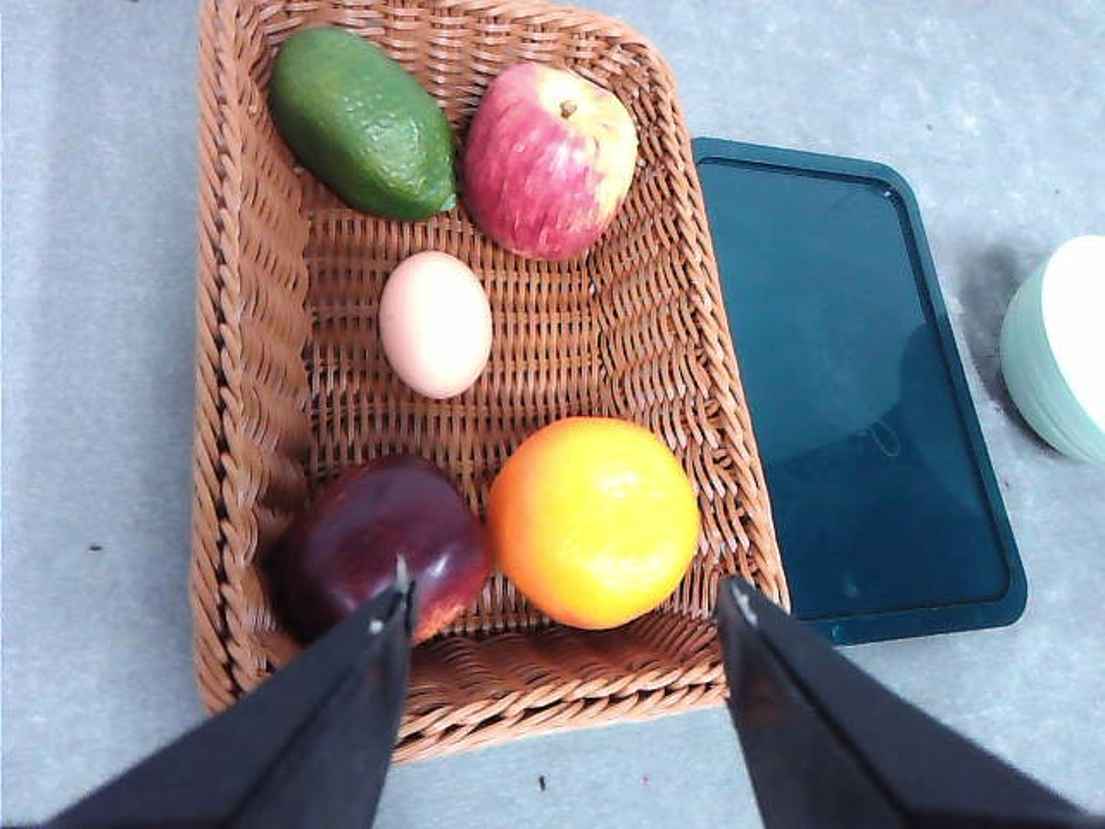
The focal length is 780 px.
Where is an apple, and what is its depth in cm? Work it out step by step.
Position in the image: (549, 159)
Endpoints: (503, 248), (588, 79)
Apparent span = sqrt((588 - 503)^2 + (248 - 79)^2) = 189 px
Actual span ≈ 7.7 cm
Depth = focal length * actual span / apparent span = 780 * 7.7 / 189 = 31.8 cm
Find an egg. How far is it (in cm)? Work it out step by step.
Position in the image: (435, 322)
Endpoints: (435, 251), (435, 398)
Apparent span = 398 - 251 = 147 px
Actual span ≈ 5.8 cm
Depth = focal length * actual span / apparent span = 780 * 5.8 / 147 = 30.8 cm
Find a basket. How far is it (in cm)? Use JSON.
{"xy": [244, 346], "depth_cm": 25.4}
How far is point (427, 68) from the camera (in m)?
0.348
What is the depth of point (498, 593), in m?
0.306
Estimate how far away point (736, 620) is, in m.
0.112
